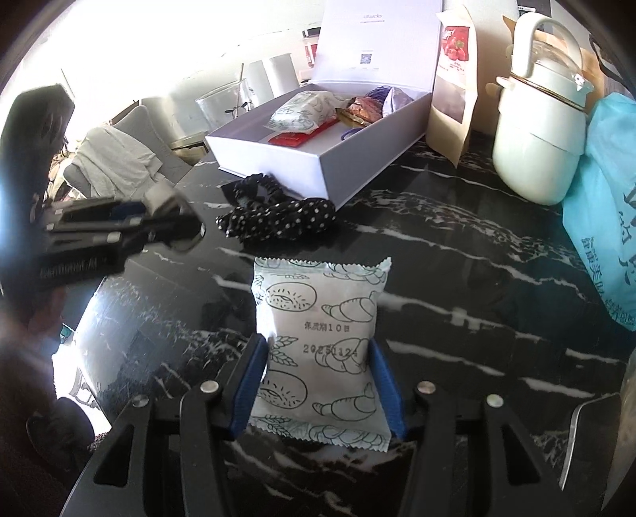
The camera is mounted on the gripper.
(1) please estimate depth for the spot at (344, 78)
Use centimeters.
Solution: Close to 29.5 centimeters.
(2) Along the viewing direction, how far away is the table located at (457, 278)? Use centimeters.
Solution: About 15.1 centimeters from the camera.
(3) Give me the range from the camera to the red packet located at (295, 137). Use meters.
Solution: 0.300 meters or so.
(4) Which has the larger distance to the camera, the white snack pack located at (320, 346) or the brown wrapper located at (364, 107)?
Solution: Farther: the brown wrapper
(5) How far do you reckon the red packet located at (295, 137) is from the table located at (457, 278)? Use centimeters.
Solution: It's about 27.5 centimeters.
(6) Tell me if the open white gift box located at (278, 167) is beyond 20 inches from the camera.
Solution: Nope
